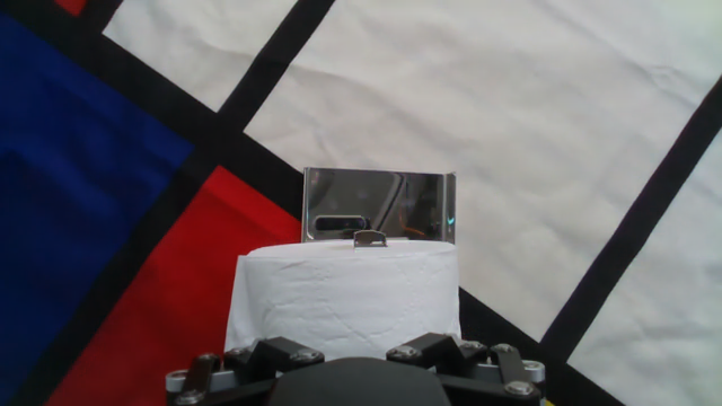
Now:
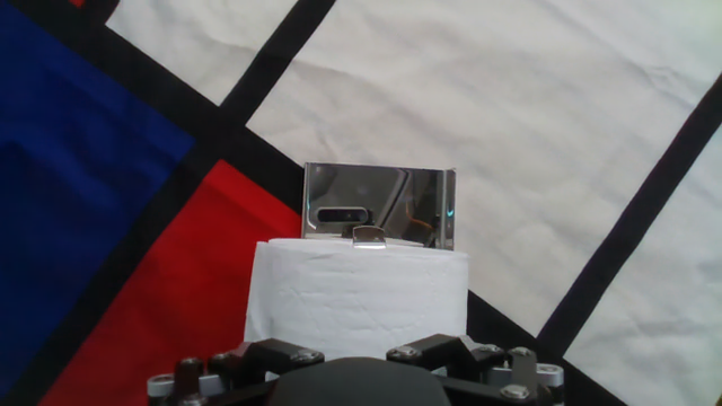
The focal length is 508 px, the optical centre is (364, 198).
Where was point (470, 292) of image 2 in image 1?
[471, 296]
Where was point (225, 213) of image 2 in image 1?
[223, 220]
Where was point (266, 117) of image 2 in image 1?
[264, 123]
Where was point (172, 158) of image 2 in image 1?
[169, 165]
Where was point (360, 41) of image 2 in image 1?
[358, 45]
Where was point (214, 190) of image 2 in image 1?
[212, 196]
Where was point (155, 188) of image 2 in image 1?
[152, 196]
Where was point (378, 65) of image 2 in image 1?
[376, 70]
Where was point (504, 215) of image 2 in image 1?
[506, 219]
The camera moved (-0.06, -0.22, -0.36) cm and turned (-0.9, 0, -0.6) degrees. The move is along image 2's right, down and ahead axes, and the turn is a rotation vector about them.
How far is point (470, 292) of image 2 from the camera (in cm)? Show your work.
In image 1: (471, 296)
Lens distortion: small
Without the rotation = (471, 296) rotated by (0.9, 0, 0.6) degrees = (470, 289)
Disparity in y = 289 - 292 = -3 px, too small to triangulate
Depth ~ 37.6 cm
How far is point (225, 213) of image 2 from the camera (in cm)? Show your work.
In image 1: (223, 220)
Lens distortion: small
Without the rotation = (223, 220) rotated by (0.9, 0, 0.6) degrees = (223, 211)
Disparity in x = 223 - 225 = -2 px, too small to triangulate
Depth ~ 37.0 cm
